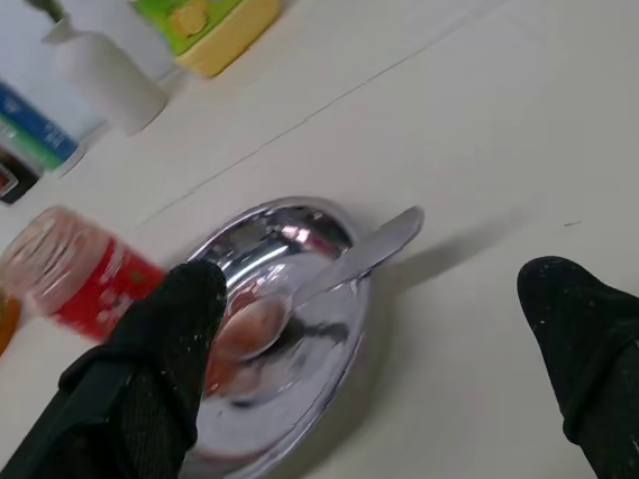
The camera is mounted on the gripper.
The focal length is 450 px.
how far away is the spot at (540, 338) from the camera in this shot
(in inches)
It's 3.6 inches away.
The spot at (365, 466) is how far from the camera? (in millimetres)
Roughly 149 millimetres.
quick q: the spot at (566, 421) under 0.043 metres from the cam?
no
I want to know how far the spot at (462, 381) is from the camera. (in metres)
0.148 metres.
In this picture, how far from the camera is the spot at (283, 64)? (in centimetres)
Looks like 43.5 centimetres.
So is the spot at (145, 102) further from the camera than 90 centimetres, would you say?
no
